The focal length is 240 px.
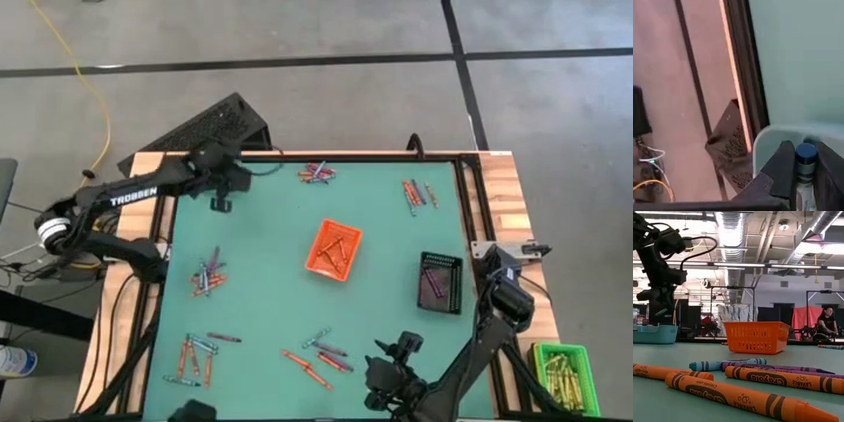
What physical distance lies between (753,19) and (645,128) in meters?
2.19

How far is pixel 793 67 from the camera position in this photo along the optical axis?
220mm

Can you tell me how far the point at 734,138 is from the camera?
71.5cm

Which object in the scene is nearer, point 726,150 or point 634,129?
point 726,150

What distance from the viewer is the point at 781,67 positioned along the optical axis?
231 mm

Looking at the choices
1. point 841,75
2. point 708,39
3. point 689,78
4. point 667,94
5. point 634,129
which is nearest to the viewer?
point 841,75

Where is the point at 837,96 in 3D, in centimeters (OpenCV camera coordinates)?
(8.5, -0.8, 19.3)

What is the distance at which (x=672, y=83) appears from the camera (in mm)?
1847

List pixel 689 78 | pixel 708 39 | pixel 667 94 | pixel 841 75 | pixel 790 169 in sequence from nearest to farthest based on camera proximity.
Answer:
pixel 790 169, pixel 841 75, pixel 708 39, pixel 689 78, pixel 667 94

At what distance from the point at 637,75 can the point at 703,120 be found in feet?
2.92

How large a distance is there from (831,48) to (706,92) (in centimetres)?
142.3

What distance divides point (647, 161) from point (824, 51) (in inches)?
92.28

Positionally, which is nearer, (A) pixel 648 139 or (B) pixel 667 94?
(B) pixel 667 94

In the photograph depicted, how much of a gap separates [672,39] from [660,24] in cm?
16.4

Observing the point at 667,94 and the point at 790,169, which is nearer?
the point at 790,169

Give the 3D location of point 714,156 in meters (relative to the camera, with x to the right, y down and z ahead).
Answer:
(-0.073, 0.164, 0.784)

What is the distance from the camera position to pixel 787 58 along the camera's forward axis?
0.731ft

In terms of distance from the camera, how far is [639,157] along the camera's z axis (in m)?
2.41

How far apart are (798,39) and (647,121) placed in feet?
7.27

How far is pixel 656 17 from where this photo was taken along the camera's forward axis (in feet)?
5.94

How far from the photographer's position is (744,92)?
0.826 ft

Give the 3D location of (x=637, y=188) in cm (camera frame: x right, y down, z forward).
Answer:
(-92.2, 77.9, 238.4)

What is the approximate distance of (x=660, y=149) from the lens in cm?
218.8
